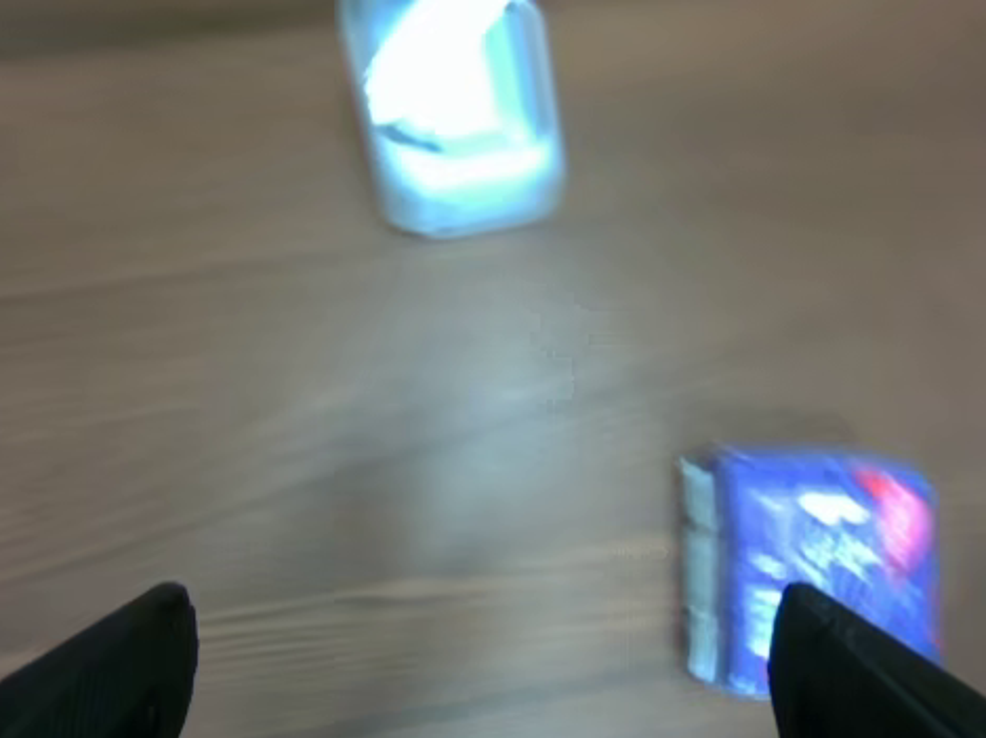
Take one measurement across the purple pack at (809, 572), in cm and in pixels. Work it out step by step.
Real size ~ 13.5 cm
Edge pixels: (686, 574), (936, 570)
Size in the image = sqrt((936 - 686)**2 + (574 - 570)**2) = 250 px
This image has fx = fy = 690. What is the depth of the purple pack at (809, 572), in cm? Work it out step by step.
Distance = focal length * real size / size in the image = 690 * 13.5 / 250 = 37.3 cm
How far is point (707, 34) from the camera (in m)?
0.489
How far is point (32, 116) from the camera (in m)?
0.441
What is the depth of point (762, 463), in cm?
38.6
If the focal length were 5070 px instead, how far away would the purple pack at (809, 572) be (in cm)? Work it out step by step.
Distance = focal length * real size / size in the image = 5070 * 13.5 / 250 = 273.8 cm
